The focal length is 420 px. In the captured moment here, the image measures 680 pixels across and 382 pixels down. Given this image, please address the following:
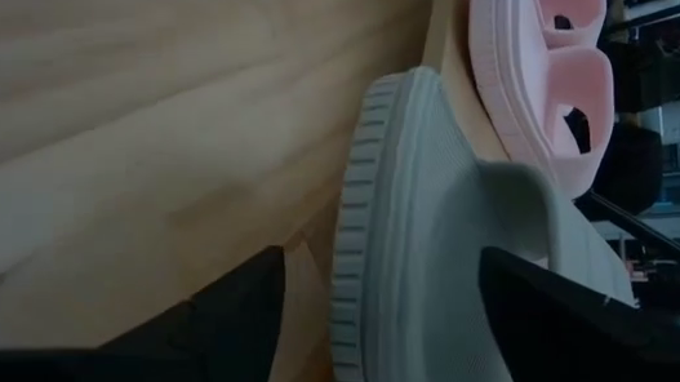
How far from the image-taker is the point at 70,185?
0.110 m

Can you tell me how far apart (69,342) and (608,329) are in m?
0.119

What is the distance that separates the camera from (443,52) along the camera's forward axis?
212 mm

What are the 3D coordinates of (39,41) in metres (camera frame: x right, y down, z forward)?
(-0.078, -0.038, 0.108)

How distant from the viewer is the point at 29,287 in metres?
0.100

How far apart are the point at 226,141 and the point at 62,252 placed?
6.5cm

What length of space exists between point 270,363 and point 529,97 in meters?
0.225

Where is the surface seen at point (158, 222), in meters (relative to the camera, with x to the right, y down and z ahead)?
(-0.056, 0.010, 0.128)

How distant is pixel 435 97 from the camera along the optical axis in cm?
12.2

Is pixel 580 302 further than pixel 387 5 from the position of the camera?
No

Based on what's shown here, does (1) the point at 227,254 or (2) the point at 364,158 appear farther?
(1) the point at 227,254

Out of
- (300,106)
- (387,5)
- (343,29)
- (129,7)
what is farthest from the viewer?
(387,5)

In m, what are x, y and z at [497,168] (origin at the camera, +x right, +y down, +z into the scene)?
(0.055, -0.008, 0.144)

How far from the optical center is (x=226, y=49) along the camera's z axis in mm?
159

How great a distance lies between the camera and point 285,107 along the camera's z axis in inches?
7.21

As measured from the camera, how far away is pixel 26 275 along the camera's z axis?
0.328 ft

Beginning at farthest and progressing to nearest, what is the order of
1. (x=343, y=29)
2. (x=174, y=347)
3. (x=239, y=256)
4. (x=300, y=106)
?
(x=343, y=29) > (x=300, y=106) > (x=239, y=256) > (x=174, y=347)

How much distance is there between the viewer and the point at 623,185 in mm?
2044

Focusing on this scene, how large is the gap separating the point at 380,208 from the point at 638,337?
59 mm

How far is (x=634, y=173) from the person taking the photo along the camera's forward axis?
2.018 metres

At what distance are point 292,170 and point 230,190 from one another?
0.036 metres

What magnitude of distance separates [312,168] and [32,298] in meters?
0.117

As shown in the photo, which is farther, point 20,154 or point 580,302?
point 20,154
